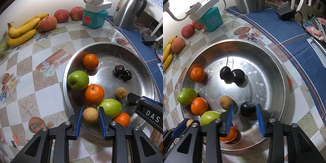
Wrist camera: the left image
the depth at the tan longan seen at [90, 115], in mm? No need to be exact. Return JSON.

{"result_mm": 103}

the depth at the steel bowl seen at [64, 80], in mm? No need to be exact. Return JSON.

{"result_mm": 138}

the depth at the surface at [133, 46], in mm? No need to be exact. Return JSON.

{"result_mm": 237}

the depth at the surface at [67, 67], in mm? No need to be exact. Return JSON.

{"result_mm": 148}

